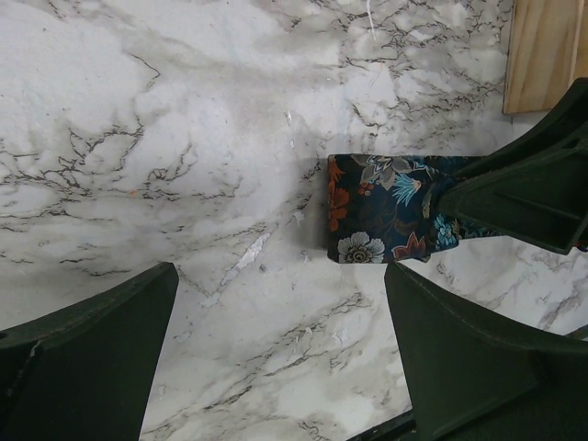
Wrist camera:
The z-distance from the camera to the spot at [378, 130] is 10 inches.
Looking at the spot at [574, 153] and the spot at [25, 182], the one further back is the spot at [574, 153].
The depth of the spot at [507, 225] exceeds that of the spot at [31, 17] by 3 inches.
